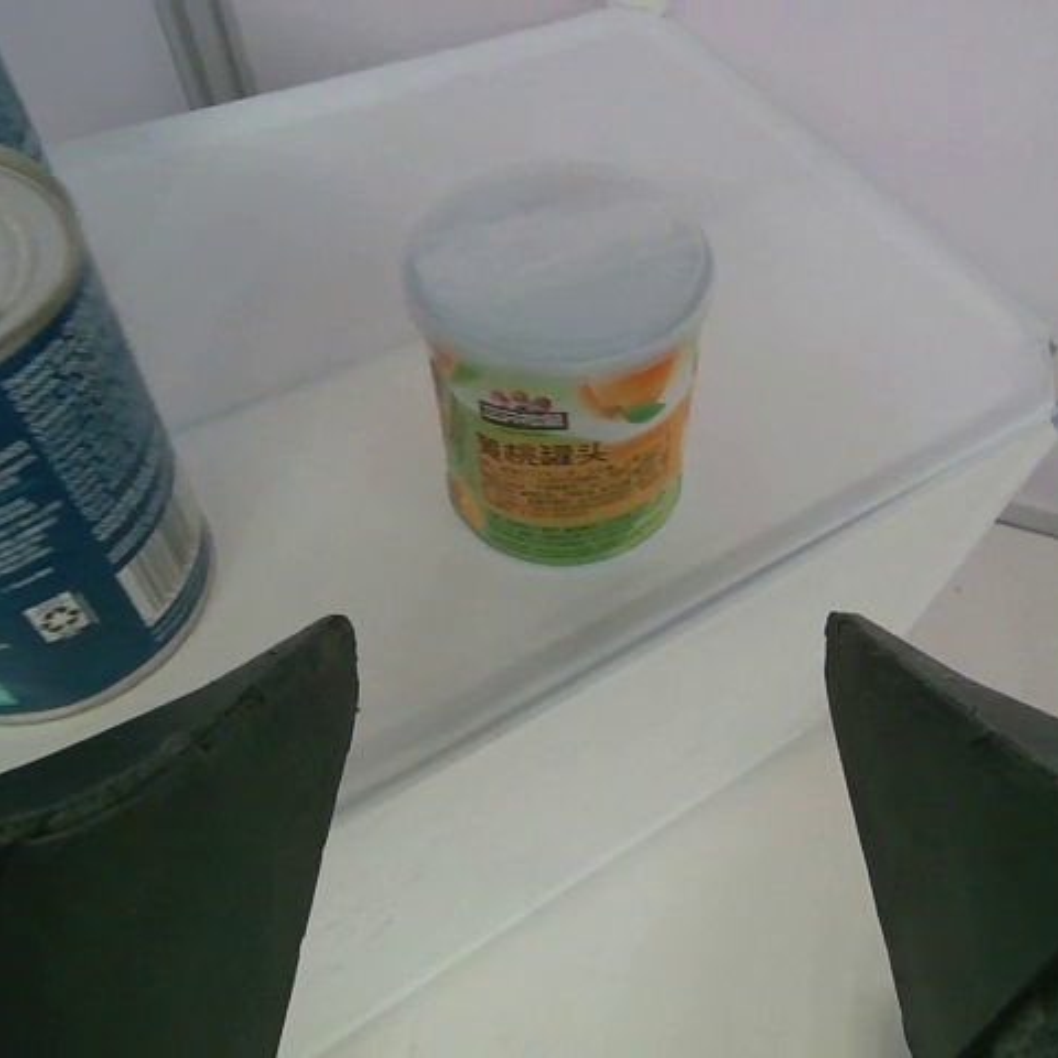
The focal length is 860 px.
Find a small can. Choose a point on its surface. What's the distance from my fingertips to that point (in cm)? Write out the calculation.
Where the fingertips would meet: pixel (588, 637), depth ~ 14.9 cm
Small can: pixel (49, 534), depth ~ 17.4 cm
Forward = object depth - fingertip depth = 17.4 - 14.9 = 2.5 cm
Right of the fingertips ~ -11.1 cm
Down from the fingertips ~ -1.8 cm
Distance = sqrt(forward**2 + right**2 + down**2) = sqrt(2.5**2 + (-11.1)**2 + (-1.8)**2) = 11.5 cm
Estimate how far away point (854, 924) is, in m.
0.492
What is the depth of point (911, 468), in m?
0.280
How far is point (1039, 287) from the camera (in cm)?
52.2
